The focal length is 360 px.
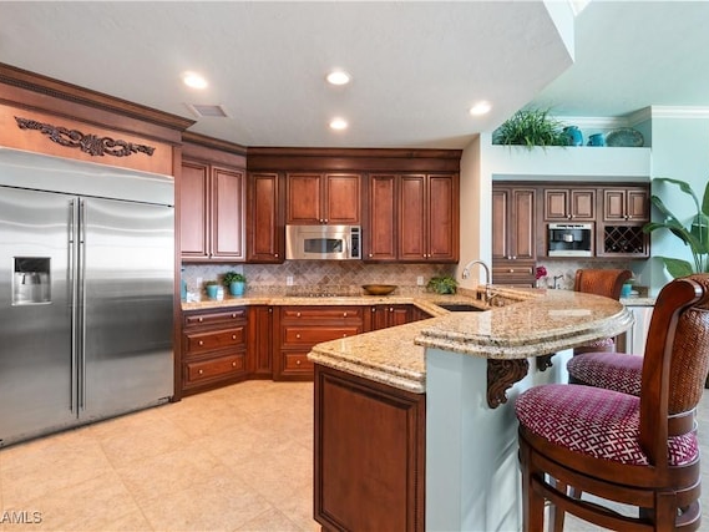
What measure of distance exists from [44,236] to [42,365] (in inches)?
37.1

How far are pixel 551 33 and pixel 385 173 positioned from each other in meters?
2.35

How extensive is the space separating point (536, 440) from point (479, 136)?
133 inches

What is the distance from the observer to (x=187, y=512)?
1.83 metres

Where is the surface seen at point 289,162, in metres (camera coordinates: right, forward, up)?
(-0.77, 4.22, 1.23)

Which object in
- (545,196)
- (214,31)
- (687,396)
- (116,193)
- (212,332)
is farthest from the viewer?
(545,196)

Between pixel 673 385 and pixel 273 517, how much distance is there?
1792 mm

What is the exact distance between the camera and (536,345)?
989 mm

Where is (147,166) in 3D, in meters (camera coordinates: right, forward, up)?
(-1.84, 3.18, 0.89)

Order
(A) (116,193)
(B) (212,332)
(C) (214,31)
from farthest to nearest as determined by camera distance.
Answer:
(B) (212,332) → (A) (116,193) → (C) (214,31)

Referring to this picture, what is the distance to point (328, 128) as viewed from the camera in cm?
360

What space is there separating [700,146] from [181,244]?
231 inches

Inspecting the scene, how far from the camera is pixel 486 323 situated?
3.81 feet

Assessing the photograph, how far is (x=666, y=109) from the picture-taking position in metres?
4.11

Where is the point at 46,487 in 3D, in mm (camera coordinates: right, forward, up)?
(-1754, 2032, -1263)

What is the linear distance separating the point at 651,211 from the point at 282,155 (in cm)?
439

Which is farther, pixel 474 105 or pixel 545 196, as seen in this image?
pixel 545 196

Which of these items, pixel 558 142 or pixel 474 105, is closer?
pixel 474 105

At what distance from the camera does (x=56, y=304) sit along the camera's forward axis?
2.64 metres

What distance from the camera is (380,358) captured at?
4.32 feet

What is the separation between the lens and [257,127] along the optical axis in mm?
3558

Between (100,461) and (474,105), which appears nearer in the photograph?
(100,461)

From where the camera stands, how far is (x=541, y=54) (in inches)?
89.3
